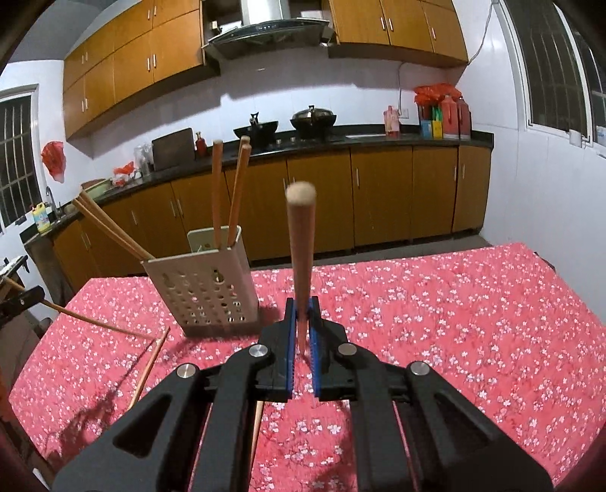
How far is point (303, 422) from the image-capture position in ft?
0.63

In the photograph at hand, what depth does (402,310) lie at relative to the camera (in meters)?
0.32

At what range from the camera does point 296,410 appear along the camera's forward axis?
20.5 centimetres

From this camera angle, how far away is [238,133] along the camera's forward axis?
1.42 meters

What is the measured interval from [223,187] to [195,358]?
1238 mm

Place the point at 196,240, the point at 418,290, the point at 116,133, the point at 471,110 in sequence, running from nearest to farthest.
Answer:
the point at 196,240
the point at 418,290
the point at 471,110
the point at 116,133

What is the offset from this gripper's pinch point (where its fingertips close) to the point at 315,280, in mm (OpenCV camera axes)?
(22, 24, 280)

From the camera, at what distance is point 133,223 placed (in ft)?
4.63

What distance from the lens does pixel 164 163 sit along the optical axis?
1689 mm

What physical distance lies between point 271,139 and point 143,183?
0.95 m

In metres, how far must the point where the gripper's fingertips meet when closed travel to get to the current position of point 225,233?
0.19

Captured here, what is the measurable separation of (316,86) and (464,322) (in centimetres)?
188.2

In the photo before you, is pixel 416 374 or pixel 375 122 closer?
pixel 416 374

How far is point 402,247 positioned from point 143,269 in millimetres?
2057

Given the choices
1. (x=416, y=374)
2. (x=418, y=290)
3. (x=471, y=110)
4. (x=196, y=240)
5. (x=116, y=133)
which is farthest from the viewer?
(x=116, y=133)

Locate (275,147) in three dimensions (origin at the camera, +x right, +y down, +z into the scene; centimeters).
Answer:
(-16.7, -61.9, 136.9)

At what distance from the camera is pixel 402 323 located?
11.67 inches

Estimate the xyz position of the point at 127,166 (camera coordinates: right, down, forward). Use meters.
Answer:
(-1.655, -0.749, 1.664)

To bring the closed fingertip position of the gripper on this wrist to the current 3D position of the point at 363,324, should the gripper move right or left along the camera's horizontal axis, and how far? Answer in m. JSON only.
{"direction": "right", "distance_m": 0.084}

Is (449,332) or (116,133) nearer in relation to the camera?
(449,332)

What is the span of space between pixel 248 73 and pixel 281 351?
2031mm

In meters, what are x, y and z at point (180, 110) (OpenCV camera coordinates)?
(-1.050, -1.162, 1.556)

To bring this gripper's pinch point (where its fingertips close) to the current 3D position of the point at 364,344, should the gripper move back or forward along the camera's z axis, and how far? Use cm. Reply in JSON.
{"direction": "forward", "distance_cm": 14.5}

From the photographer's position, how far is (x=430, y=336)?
26.4 cm

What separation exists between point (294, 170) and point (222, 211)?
52.4 cm

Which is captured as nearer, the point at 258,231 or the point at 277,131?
the point at 258,231

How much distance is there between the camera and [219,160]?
0.17 meters
